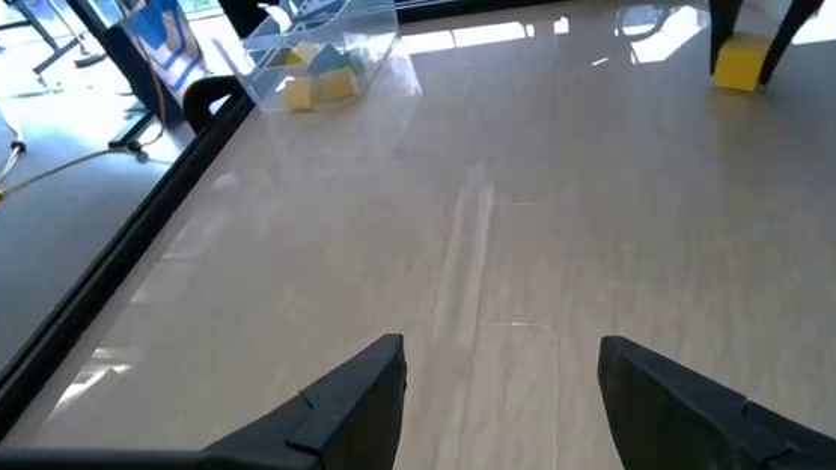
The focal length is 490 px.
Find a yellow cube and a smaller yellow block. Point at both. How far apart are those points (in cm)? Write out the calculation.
Yellow cube: at (743, 53), depth ≈ 35.3 cm
Smaller yellow block: at (338, 82), depth ≈ 47.8 cm
Gap in the image plane ≈ 32.4 cm
Depth gap = 47.8 − 35.3 = 12.5 cm
Total distance = √(gap in the image plane² + depth gap²) = √(32.4² + 12.5²) = 34.7 cm
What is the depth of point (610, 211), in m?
0.322
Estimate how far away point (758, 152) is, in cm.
32.8
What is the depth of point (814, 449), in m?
0.059
